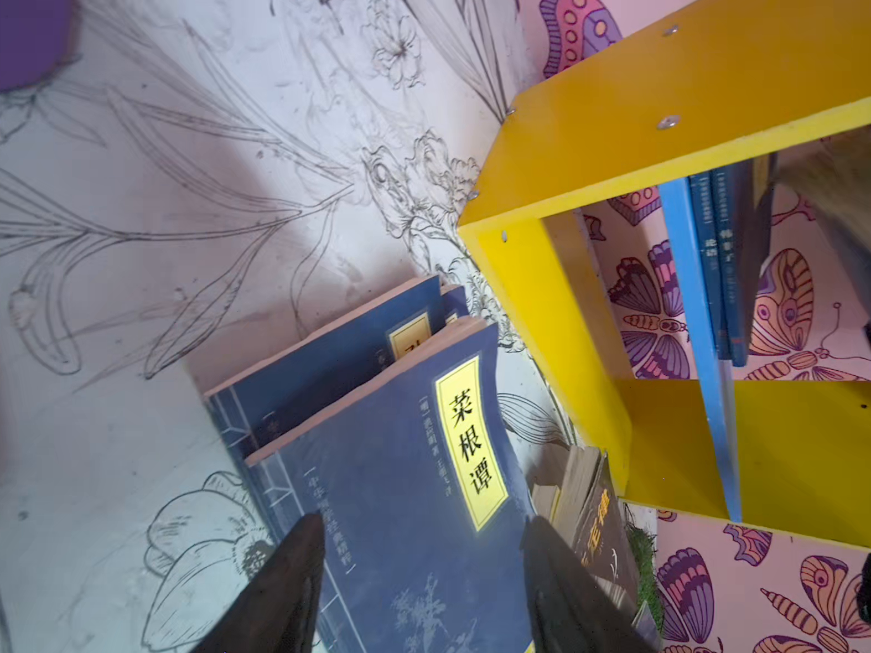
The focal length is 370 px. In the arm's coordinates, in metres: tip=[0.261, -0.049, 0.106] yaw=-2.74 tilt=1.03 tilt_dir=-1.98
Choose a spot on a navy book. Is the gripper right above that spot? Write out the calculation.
Navy book: at (700, 187)
Where the gripper would land: (270, 494)
Offset right in the picture ~ 0.181 m
Offset up in the picture ~ 0.144 m
Picture right, in the arm's axes = (cos(yaw), sin(yaw)) = (cos(-2.74), sin(-2.74)) = (-0.920, -0.391)
Picture up, in the arm's axes = (-sin(yaw), cos(yaw)) = (0.391, -0.920)
Move = offset right * picture right + offset up * picture up = 0.181 * (-0.920, -0.391) + 0.144 * (0.391, -0.920) = (-0.110, -0.203) m
Goal = tip + move = (0.261, -0.049) + (-0.110, -0.203) = (0.151, -0.252) m
Distance to move = sqrt((-0.110)**2 + (-0.203)**2) = 0.231 m
Lined up (within 0.02 m)? 0.231 >= 0.02, so no
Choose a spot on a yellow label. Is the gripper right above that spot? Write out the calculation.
Yellow label: at (482, 482)
Where the gripper would land: (270, 494)
Offset right in the picture ~ 0.120 m
Offset up in the picture ~ -0.014 m, ignoring height (the point only appears above the landing spot because of the viewpoint)
Picture right, in the arm's axes = (cos(yaw), sin(yaw)) = (cos(-2.74), sin(-2.74)) = (-0.920, -0.391)
Picture up, in the arm's axes = (-sin(yaw), cos(yaw)) = (0.391, -0.920)
Move = offset right * picture right + offset up * picture up = 0.120 * (-0.920, -0.391) + (-0.014) * (0.391, -0.920) = (-0.116, -0.034) m
Goal = tip + move = (0.261, -0.049) + (-0.116, -0.034) = (0.145, -0.083) m
Distance to move = sqrt((-0.116)**2 + (-0.034)**2) = 0.121 m
Lined up (within 0.02 m)? 0.121 >= 0.02, so no
